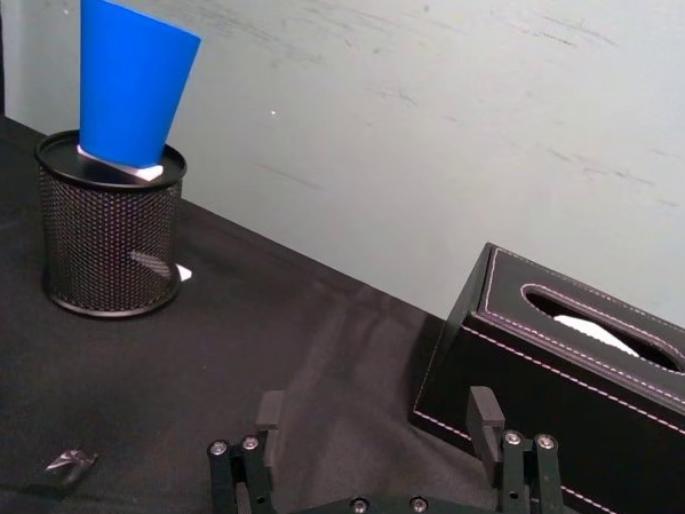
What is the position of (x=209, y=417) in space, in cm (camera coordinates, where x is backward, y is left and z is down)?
(-25.6, 7.6, 9.1)

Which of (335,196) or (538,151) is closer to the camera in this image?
(538,151)

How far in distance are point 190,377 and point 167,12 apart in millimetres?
647

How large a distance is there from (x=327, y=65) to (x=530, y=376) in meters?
0.542

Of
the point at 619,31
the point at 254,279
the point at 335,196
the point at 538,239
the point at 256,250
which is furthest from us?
the point at 335,196

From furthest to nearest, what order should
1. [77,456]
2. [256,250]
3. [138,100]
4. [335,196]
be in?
[335,196] → [256,250] → [138,100] → [77,456]

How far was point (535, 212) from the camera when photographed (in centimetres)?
63.9

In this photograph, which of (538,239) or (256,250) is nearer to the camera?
(256,250)

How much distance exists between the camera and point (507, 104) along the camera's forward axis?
0.598 metres

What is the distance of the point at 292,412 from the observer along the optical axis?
278 mm

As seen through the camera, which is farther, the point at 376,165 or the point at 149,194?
the point at 376,165

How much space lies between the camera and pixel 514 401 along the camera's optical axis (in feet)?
0.868

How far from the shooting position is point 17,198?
0.380m

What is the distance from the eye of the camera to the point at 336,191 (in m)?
0.723

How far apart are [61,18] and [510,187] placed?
78.9 centimetres

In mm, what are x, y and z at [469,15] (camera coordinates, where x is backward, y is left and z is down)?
(-573, -163, -310)

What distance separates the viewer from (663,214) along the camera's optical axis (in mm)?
588

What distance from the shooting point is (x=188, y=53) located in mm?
251

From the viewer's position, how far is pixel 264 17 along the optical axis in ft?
2.148

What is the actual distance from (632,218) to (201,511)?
24.63 inches

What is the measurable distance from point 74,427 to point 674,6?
690 millimetres

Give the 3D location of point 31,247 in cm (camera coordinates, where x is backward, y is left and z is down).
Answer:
(-33.3, 23.1, -0.7)

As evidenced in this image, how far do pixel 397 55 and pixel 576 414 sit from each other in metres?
0.520
